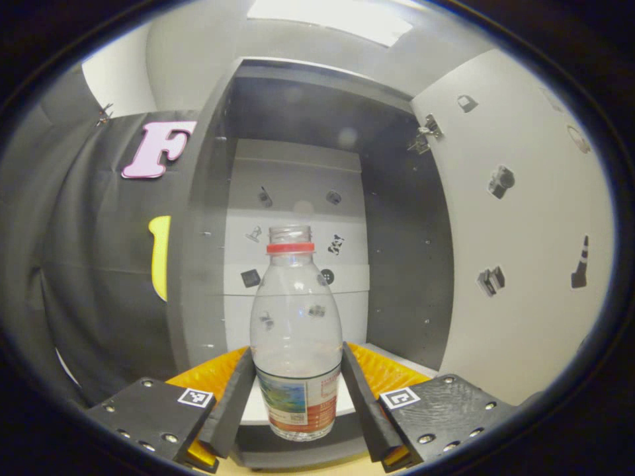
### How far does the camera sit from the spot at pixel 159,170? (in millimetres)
Around 549 mm.

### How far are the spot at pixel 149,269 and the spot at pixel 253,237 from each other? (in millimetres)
Around 349 mm.

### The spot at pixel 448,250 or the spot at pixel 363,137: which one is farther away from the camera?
The spot at pixel 363,137.

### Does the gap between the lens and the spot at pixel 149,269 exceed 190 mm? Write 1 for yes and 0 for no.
1

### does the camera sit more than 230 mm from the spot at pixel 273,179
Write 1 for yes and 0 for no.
1

